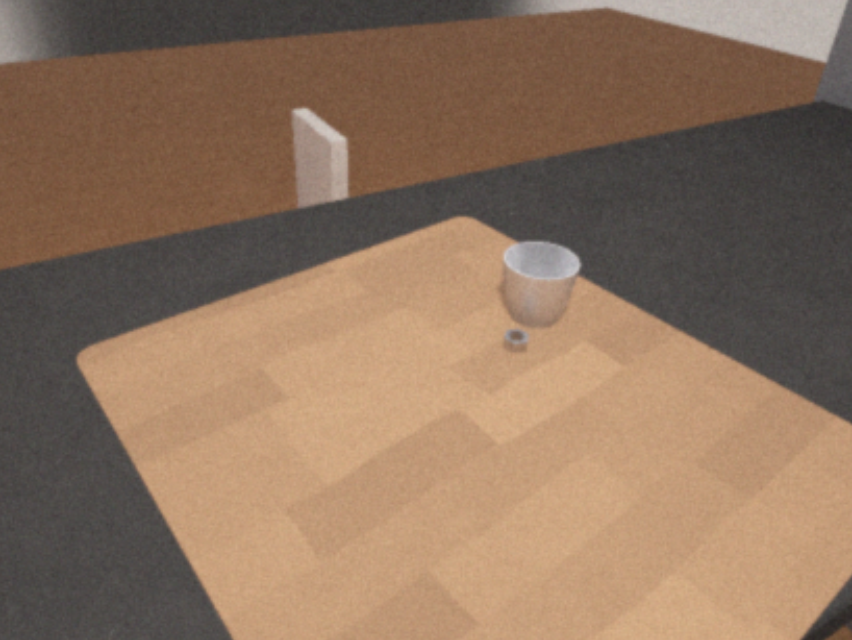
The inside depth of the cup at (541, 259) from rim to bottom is 0.042 metres.
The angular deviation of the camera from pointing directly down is 55°.
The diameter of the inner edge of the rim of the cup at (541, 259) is 0.051 metres.
